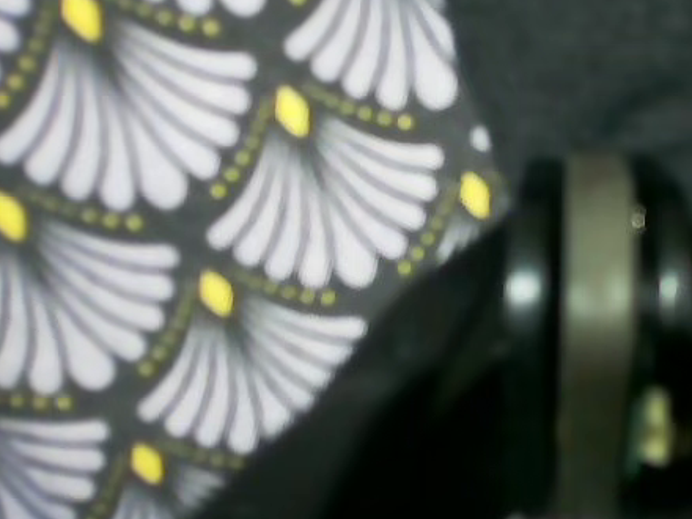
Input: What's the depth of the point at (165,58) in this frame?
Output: 117 mm
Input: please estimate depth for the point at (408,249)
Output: 121 mm
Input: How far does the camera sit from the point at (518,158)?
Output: 115 mm
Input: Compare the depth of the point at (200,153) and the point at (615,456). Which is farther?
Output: The point at (200,153)
